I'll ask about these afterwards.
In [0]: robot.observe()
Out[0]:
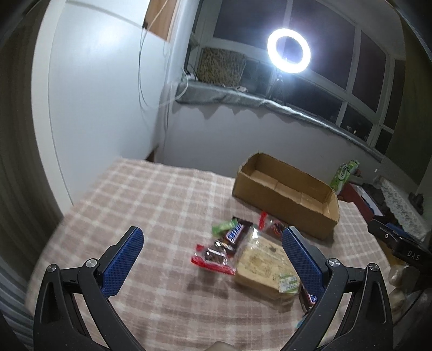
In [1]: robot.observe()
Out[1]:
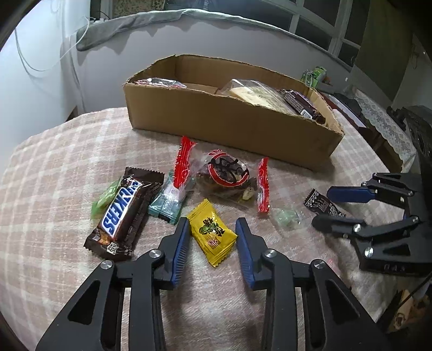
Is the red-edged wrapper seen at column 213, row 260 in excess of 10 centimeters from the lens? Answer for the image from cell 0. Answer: Yes
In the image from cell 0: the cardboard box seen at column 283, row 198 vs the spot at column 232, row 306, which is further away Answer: Of the cardboard box seen at column 283, row 198 and the spot at column 232, row 306, the one sitting further away is the cardboard box seen at column 283, row 198.
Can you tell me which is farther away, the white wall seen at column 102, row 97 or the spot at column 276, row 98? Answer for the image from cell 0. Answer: Of the white wall seen at column 102, row 97 and the spot at column 276, row 98, the more distant from the viewpoint is the spot at column 276, row 98.
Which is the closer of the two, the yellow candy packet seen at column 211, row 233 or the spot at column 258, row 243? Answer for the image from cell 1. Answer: Of the two, the yellow candy packet seen at column 211, row 233 and the spot at column 258, row 243, the one nearest the camera is the spot at column 258, row 243.
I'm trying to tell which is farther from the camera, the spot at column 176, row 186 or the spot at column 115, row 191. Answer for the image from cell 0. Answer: Between the spot at column 176, row 186 and the spot at column 115, row 191, the more distant from the lens is the spot at column 176, row 186.
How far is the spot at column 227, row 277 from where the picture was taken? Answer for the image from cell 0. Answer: Relative to the camera, the spot at column 227, row 277 sits at a depth of 21.6 centimeters.
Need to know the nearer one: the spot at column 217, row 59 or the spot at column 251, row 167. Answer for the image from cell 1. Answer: When the spot at column 217, row 59 and the spot at column 251, row 167 are compared by distance to the camera, the closer is the spot at column 251, row 167.
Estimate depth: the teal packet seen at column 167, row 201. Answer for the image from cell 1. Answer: From the lens, the teal packet seen at column 167, row 201 is about 13.2 centimeters away.
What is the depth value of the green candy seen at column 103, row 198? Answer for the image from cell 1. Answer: The photo places the green candy seen at column 103, row 198 at a depth of 11.2 centimeters.
